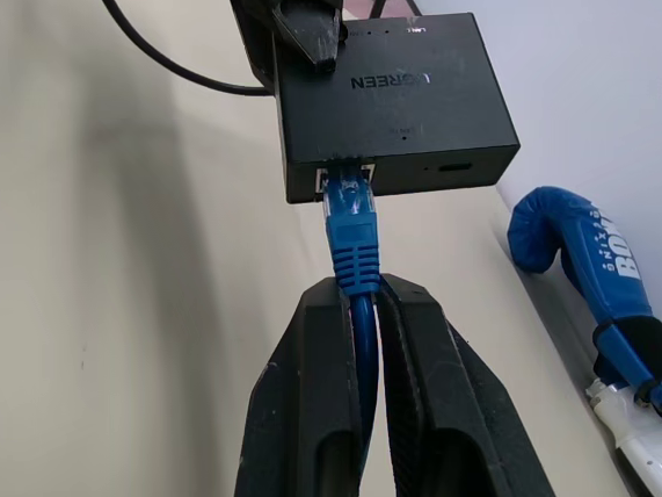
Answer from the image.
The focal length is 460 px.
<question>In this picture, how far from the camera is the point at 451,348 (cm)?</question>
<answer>7.0 centimetres</answer>
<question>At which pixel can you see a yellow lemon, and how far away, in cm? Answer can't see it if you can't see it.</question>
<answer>can't see it</answer>
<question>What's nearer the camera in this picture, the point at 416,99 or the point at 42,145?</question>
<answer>The point at 416,99</answer>
